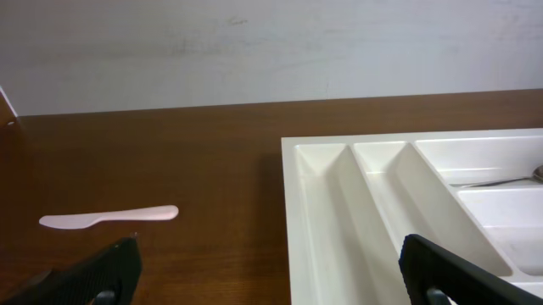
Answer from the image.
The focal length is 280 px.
In this image, the white utensil at x=159, y=213 sits on the gripper's left.
The white utensil at x=159, y=213 lies ahead of the gripper tips, along the gripper axis, by 0.202 m.
